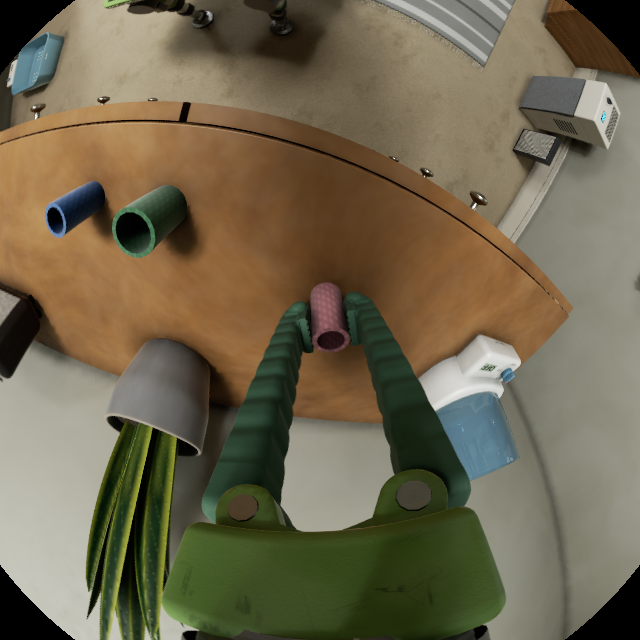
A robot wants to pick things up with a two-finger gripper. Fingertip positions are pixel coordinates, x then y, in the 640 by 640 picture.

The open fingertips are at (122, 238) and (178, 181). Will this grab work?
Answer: Yes

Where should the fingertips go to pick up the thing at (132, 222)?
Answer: [[133, 188], [171, 247]]

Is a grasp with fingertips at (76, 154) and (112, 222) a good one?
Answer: No

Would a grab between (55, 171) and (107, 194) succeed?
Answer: No

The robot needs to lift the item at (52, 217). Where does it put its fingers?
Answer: [[67, 182], [85, 231]]

